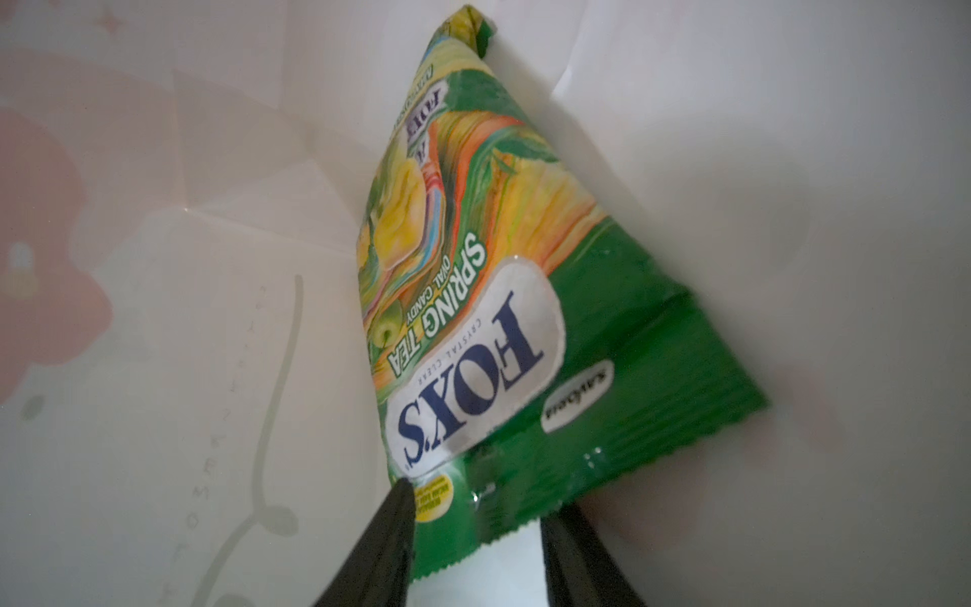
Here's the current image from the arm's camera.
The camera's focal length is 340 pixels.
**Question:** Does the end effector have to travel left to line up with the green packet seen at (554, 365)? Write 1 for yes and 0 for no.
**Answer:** 0

